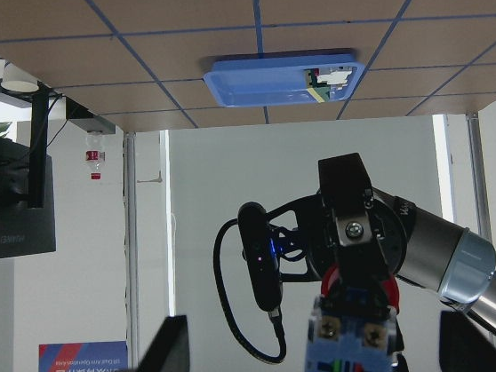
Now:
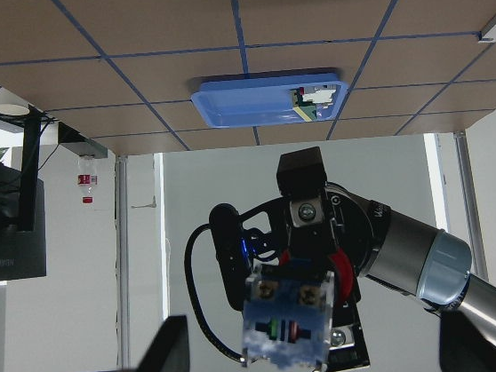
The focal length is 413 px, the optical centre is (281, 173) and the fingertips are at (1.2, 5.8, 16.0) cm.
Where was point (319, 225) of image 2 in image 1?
[367, 245]
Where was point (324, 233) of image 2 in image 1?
[371, 252]
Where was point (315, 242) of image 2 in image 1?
[361, 262]
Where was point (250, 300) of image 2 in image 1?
[312, 340]
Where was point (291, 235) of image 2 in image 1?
[337, 255]
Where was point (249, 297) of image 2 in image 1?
[311, 336]
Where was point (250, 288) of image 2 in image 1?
[312, 327]
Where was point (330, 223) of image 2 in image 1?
[378, 242]
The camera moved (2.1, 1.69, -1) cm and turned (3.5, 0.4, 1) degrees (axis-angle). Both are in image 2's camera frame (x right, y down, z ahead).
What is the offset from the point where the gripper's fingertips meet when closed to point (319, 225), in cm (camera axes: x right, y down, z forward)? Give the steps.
Match in image 1: (367, 245)
Lens distortion: small
Corrected for the turn = (367, 245) rotated by (-3.5, -0.4, -1) degrees = (367, 270)
Shift in x = 367 - 319 = 48 px
Pixels from centre = 367 - 281 = 86 px
Depth = (focal length * move right - pixels from centre * move ahead) / shift = (413 * 2.1 - 86 * (-1)) / 48 = (867.3 - (-86)) / 48 = 953.3 / 48 = 19.9 cm
Right of the camera = (x - centre x) * depth / focal length = (319 - 281) * 19.9 / 413 = 1.8 cm
Down from the camera = (y - centre y) * depth / focal length = (225 - 173) * 19.9 / 413 = 2.5 cm
From the fingertips = (right, down, depth) - fingertips = (1.8, 2.5, 19.9) - (1.2, 5.8, 16.0) = (0.6, -3.3, 3.9) cm
Would the fingertips close on that exact spot? no
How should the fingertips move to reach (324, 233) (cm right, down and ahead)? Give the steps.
Match in image 1: (371, 252)
Lens distortion: small
Corrected for the turn = (371, 252) rotated by (-3.5, -0.4, -1) degrees = (371, 277)
Shift in x = 371 - 324 = 47 px
Pixels from centre = 371 - 281 = 90 px
Depth = (focal length * move right - pixels from centre * move ahead) / shift = (413 * 2.1 - 90 * (-1)) / 47 = (867.3 - (-90)) / 47 = 957.3 / 47 = 20.4 cm
Right of the camera = (x - centre x) * depth / focal length = (324 - 281) * 20.4 / 413 = 2.1 cm
Down from the camera = (y - centre y) * depth / focal length = (233 - 173) * 20.4 / 413 = 3.0 cm
From the fingertips = (right, down, depth) - fingertips = (2.1, 3.0, 20.4) - (1.2, 5.8, 16.0) = (0.9, -2.8, 4.4) cm
Would the fingertips close on that exact spot? no
